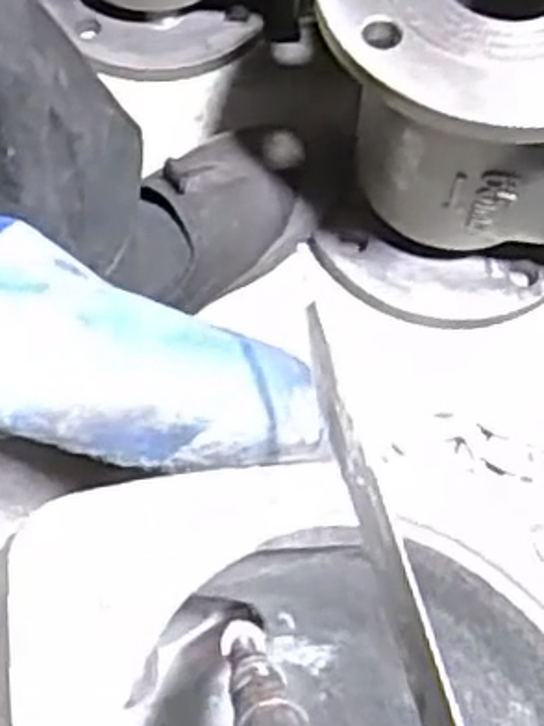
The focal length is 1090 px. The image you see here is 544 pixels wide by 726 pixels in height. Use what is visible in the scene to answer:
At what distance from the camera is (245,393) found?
202 mm

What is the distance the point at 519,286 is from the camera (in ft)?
2.083

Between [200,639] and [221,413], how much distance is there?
5.19 inches

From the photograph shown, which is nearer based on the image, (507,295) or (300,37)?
(507,295)

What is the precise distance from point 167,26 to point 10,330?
0.569 meters

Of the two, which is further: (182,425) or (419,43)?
(419,43)

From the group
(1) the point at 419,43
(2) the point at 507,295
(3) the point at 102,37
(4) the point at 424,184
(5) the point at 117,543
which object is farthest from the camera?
(3) the point at 102,37

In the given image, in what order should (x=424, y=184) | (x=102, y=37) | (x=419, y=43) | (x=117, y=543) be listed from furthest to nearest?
(x=102, y=37) → (x=424, y=184) → (x=419, y=43) → (x=117, y=543)

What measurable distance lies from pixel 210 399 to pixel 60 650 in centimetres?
5.3

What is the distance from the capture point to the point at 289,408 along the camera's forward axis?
0.203m

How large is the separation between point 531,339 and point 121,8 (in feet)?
1.125

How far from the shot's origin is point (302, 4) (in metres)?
0.669

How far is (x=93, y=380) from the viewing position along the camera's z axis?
0.193 metres

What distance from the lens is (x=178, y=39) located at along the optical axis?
714mm

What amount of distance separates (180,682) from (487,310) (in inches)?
14.42

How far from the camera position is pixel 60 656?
6.58 inches

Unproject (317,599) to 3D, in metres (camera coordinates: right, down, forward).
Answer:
(0.011, 0.055, 0.263)

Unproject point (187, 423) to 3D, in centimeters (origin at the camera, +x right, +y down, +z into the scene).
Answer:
(-1.5, 1.1, 19.7)

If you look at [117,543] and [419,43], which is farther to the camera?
[419,43]

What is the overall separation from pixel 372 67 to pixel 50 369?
1.081ft

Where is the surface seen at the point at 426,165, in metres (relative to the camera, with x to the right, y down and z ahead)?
(0.080, -0.101, 0.555)

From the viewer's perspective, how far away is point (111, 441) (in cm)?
19.6

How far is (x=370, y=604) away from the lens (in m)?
0.262
